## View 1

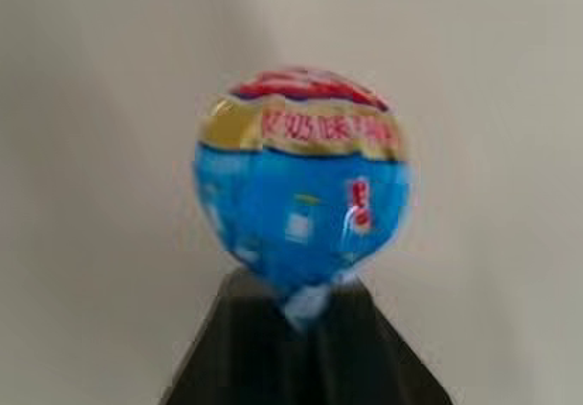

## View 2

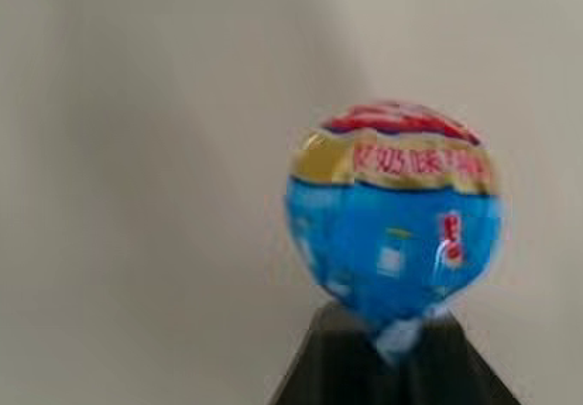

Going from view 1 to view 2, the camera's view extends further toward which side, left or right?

left

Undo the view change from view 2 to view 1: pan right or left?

left

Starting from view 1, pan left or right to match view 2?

left

